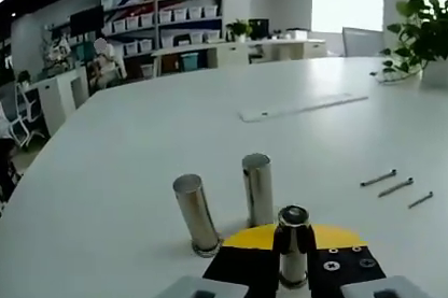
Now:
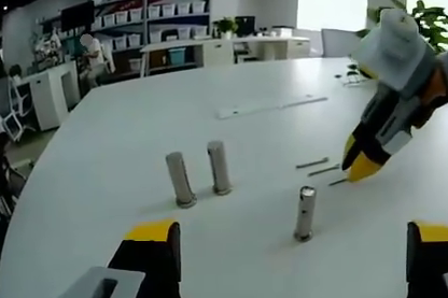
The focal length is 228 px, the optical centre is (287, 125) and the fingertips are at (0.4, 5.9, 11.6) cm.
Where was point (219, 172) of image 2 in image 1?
[258, 202]
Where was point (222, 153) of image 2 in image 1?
[265, 174]
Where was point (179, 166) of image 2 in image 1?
[197, 196]
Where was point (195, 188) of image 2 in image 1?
[221, 225]
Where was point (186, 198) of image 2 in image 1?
[208, 243]
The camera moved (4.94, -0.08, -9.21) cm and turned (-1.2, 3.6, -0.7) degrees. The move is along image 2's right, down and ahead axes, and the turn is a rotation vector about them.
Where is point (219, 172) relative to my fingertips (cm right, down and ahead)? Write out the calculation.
Same point in image 1: (258, 202)
Lens distortion: too large to triangulate
Estimated depth ≈ 25.2 cm
Right of the camera ≈ -8.0 cm
Down from the camera ≈ 5.4 cm
From the fingertips = (right, down, depth) − fingertips = (-8.0, 5.4, 25.2) − (0.4, 5.9, 11.6) = (-8.4, -0.5, 13.6) cm
Would closing now pinch that exact spot? no
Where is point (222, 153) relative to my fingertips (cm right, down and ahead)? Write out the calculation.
Same point in image 1: (265, 174)
Lens distortion: too large to triangulate
Estimated depth ≈ 24.7 cm
Right of the camera ≈ -7.4 cm
Down from the camera ≈ 3.1 cm
From the fingertips = (right, down, depth) − fingertips = (-7.4, 3.1, 24.7) − (0.4, 5.9, 11.6) = (-7.8, -2.8, 13.1) cm
Would closing now pinch that exact spot? no
